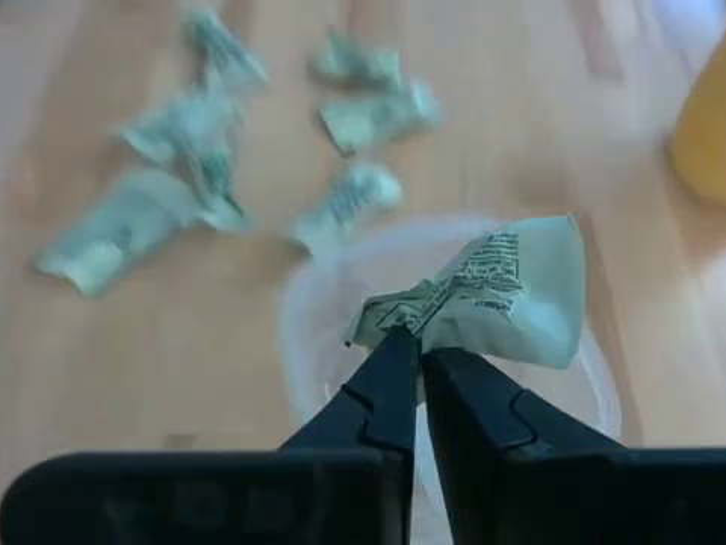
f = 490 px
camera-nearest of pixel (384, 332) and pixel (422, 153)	Pixel (384, 332).
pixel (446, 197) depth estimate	0.228 m.
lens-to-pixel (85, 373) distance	0.174 m.
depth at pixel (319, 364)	0.184 m.
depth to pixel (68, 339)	0.179 m.
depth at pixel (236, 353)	0.183 m.
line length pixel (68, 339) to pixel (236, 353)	0.059 m.
